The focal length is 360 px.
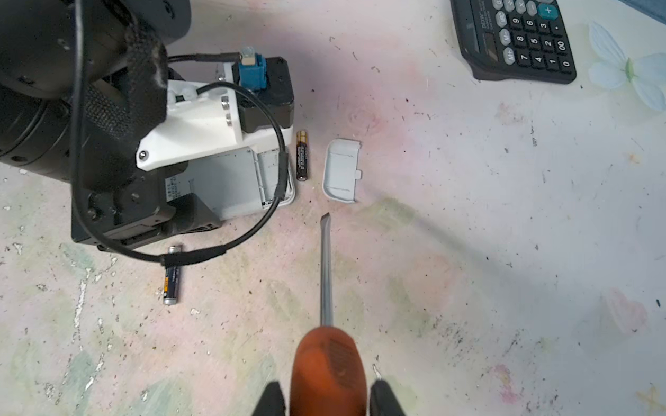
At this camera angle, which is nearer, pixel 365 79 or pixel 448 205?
pixel 448 205

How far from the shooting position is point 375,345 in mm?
293

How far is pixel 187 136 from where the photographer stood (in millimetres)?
199

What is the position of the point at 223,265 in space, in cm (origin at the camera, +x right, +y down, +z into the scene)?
(-9.1, 4.5, 29.6)

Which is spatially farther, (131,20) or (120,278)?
(120,278)

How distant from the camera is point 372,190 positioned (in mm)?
331

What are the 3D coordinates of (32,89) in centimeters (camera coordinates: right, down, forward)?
(-11.0, -4.1, 12.6)

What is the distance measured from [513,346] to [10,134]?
356 millimetres

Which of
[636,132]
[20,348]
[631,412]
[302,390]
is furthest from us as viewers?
[636,132]

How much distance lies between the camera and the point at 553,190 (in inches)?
13.88

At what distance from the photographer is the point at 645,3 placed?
455 millimetres

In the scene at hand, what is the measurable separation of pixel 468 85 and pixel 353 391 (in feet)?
1.171

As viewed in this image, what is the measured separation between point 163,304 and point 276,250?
0.098m

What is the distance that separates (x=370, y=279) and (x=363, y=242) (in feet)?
0.099

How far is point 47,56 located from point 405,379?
289mm

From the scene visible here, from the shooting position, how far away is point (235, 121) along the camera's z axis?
19.4 centimetres

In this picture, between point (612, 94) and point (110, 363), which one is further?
point (612, 94)

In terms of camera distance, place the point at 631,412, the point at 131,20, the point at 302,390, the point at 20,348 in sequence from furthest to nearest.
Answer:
the point at 631,412, the point at 20,348, the point at 131,20, the point at 302,390

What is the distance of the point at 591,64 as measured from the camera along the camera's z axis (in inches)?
15.88

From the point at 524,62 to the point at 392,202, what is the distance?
0.195 m

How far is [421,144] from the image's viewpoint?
350 millimetres

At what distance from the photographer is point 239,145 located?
0.207m

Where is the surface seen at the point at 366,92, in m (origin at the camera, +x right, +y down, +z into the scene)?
(0.034, -0.108, 0.359)
